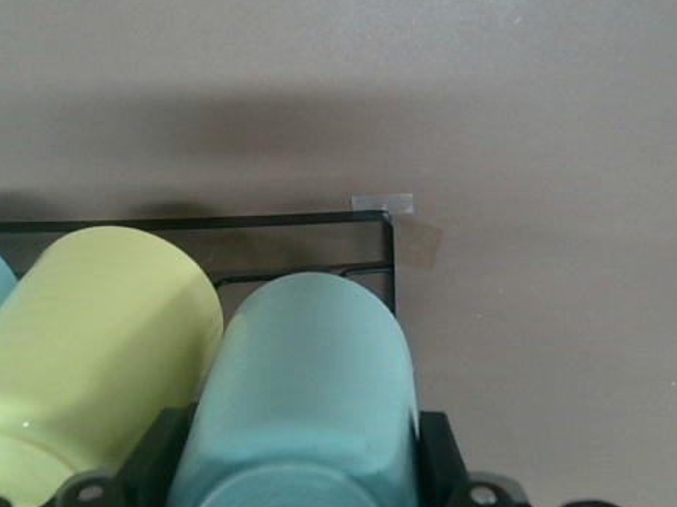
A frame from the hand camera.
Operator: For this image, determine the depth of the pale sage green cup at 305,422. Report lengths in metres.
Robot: 0.135 m.
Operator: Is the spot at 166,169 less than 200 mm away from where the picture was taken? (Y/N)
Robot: N.
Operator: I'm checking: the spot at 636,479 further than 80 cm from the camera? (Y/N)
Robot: N.
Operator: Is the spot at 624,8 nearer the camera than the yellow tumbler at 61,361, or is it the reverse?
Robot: The yellow tumbler at 61,361.
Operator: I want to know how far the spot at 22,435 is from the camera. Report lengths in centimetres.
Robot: 13.9 cm.
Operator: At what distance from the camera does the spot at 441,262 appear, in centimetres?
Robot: 29.7 cm.
